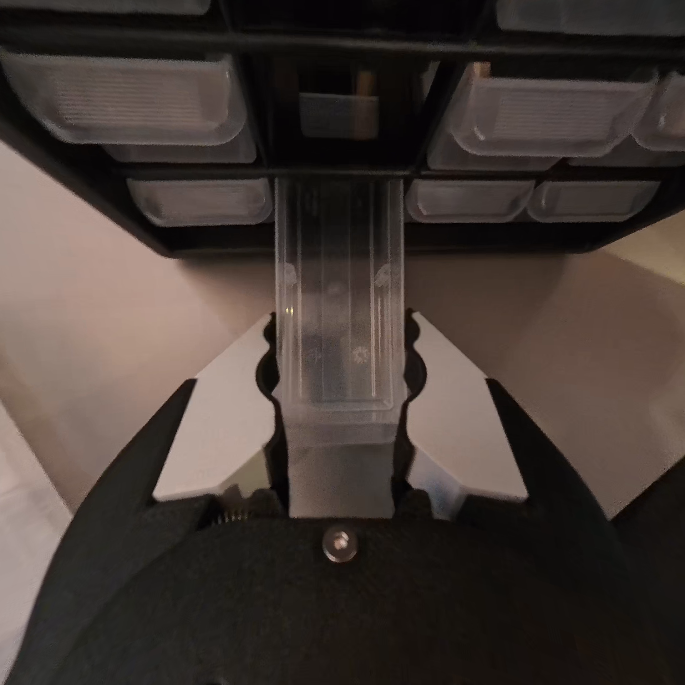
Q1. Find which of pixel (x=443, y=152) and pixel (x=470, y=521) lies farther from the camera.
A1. Pixel (x=443, y=152).

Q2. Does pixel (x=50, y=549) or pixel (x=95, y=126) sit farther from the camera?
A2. Pixel (x=50, y=549).

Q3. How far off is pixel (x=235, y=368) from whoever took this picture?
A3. 94 millimetres.

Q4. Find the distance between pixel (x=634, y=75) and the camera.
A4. 83 millimetres.

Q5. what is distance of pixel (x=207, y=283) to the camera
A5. 174 millimetres.

